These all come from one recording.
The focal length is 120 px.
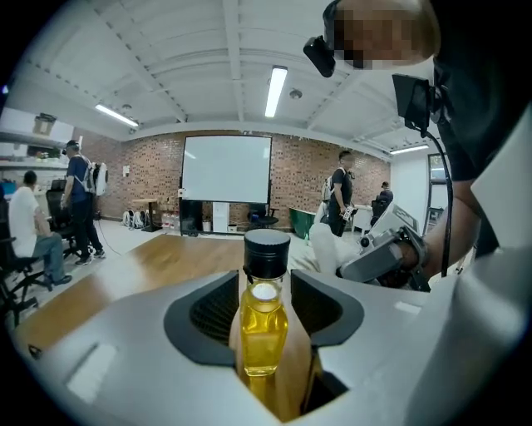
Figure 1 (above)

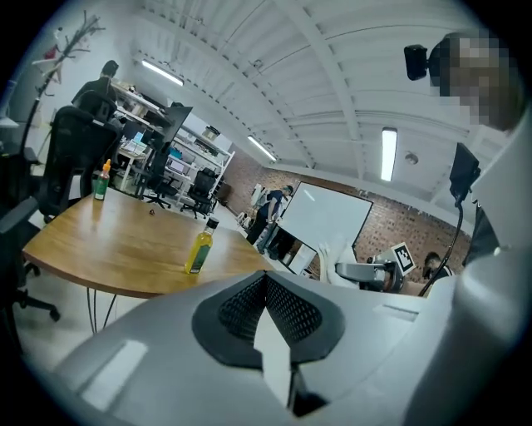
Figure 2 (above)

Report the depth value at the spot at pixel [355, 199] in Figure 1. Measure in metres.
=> 3.21
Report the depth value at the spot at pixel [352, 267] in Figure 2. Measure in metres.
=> 0.19
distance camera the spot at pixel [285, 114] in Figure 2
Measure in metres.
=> 2.19
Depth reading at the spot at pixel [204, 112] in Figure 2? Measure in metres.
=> 2.86
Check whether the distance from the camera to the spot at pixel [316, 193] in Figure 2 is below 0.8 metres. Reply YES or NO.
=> NO
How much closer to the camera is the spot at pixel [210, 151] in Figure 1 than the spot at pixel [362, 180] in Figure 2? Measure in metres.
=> 1.13
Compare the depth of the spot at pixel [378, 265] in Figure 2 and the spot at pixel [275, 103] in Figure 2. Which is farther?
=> spot at pixel [275, 103] in Figure 2
